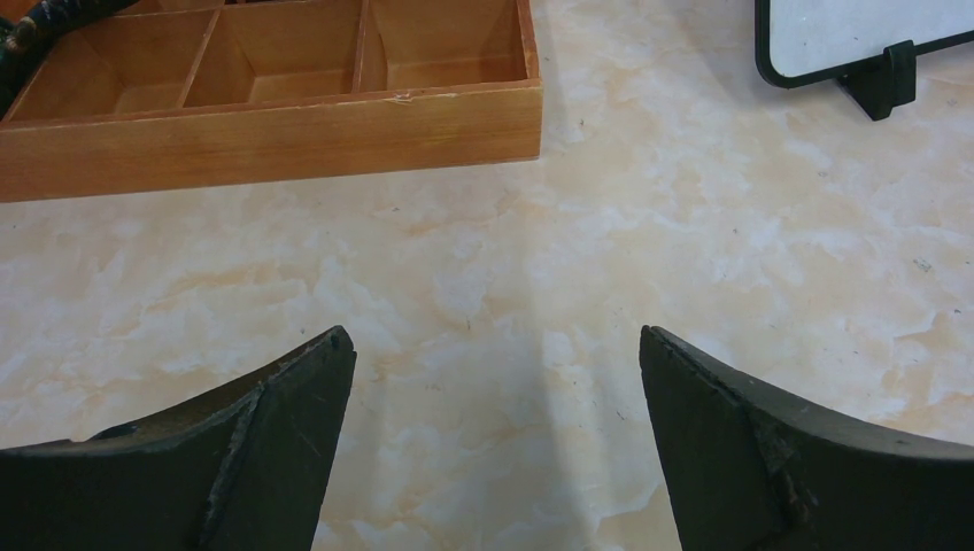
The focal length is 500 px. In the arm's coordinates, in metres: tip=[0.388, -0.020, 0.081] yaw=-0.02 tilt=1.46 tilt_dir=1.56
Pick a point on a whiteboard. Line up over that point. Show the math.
Whiteboard: pixel (826, 33)
Spot straight below the gripper: (506, 408)
Gap right in the image ≈ 0.168 m
Gap up in the image ≈ 0.176 m
Image right, in the arm's axes = (cos(yaw), sin(yaw)) = (cos(-0.02), sin(-0.02)) = (1.000, -0.020)
Image up, in the arm's axes = (-sin(yaw), cos(yaw)) = (0.020, 1.000)
Move = gap right × image right + gap up × image up = 0.168 × (1.000, -0.020) + 0.176 × (0.020, 1.000) = (0.172, 0.173) m
Target = tip + move = (0.388, -0.020) + (0.172, 0.173) = (0.560, 0.153) m
Distance to move = √(0.172² + 0.173²) = 0.244 m
Lined up before moving (within 0.02 m)? 0.244 ≥ 0.02, so no
